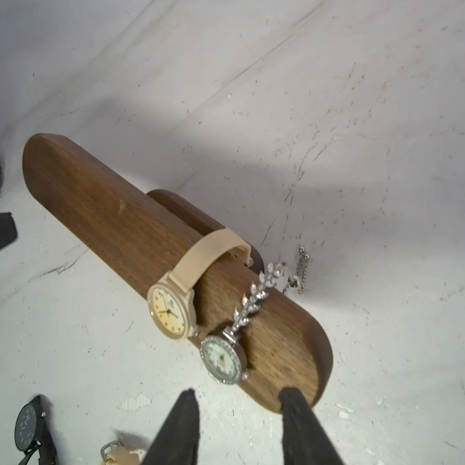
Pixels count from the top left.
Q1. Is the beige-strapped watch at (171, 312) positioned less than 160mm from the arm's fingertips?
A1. yes

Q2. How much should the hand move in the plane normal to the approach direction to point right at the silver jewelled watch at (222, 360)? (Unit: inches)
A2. 0.3in to the left; 1.3in down

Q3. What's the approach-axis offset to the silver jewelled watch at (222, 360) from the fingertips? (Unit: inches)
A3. 1.8in

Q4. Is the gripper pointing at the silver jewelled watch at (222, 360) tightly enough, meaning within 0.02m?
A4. no

